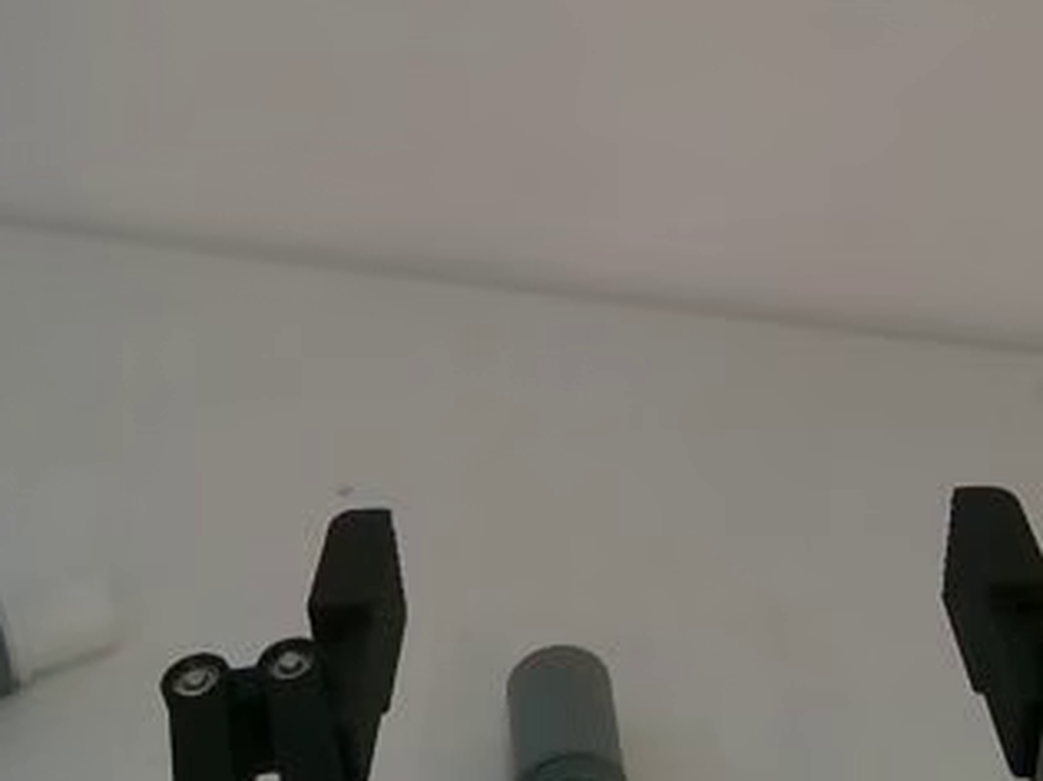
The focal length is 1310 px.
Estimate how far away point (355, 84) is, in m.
0.563
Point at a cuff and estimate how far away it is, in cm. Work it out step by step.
Pixel: (567, 723)
Opposite edges: (510, 743), (618, 725)
Apparent span = √((618 - 510)² + (743 - 725)²) = 109 px
Real span ≈ 2.7 cm
Distance = focal length · real span / apparent span = 1310 · 2.7 / 109 = 32.4 cm
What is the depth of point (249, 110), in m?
0.579
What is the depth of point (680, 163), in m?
0.552
